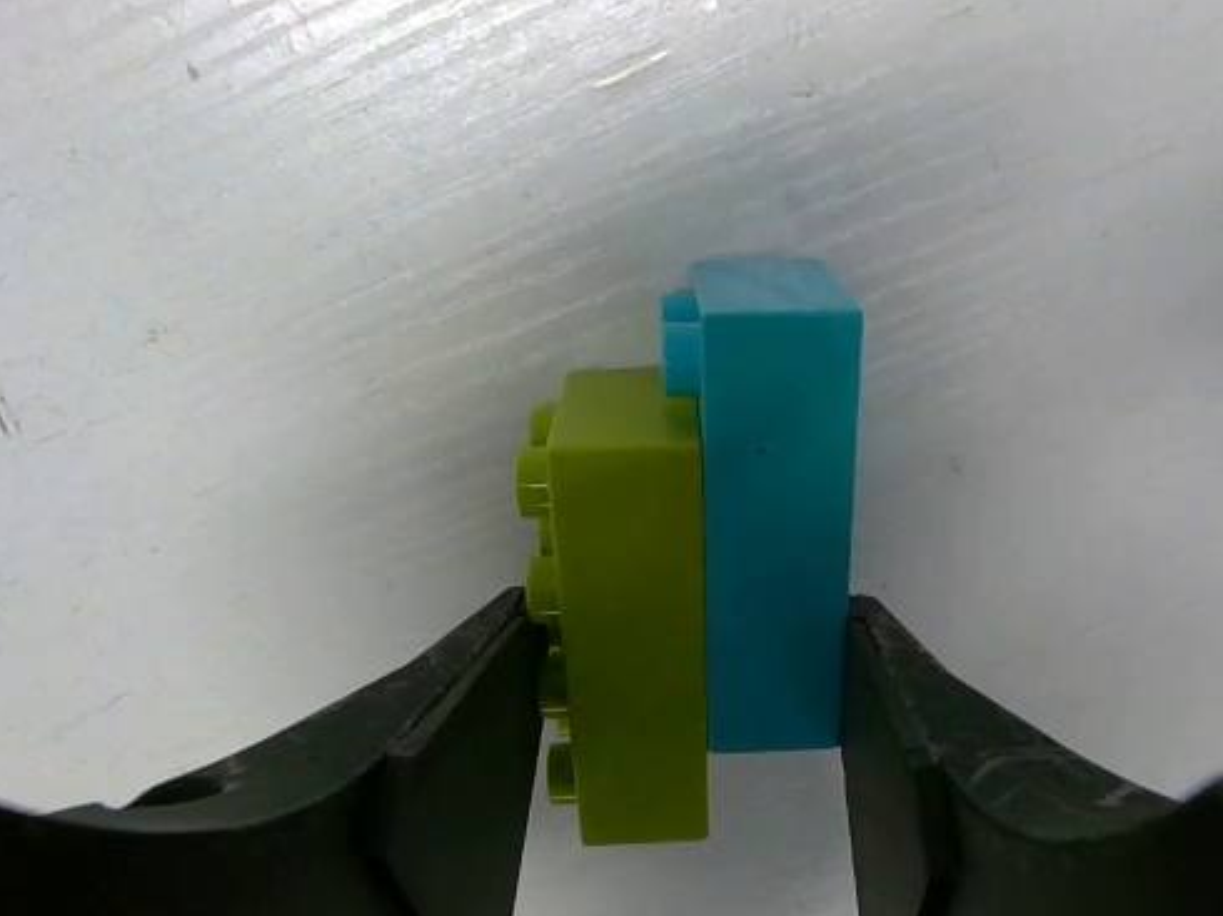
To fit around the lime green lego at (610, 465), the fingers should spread 2.3cm.
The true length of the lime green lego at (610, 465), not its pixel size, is 6.8cm.
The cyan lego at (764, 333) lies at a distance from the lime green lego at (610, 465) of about 2.5cm.
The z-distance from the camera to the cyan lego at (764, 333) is 11.6cm.
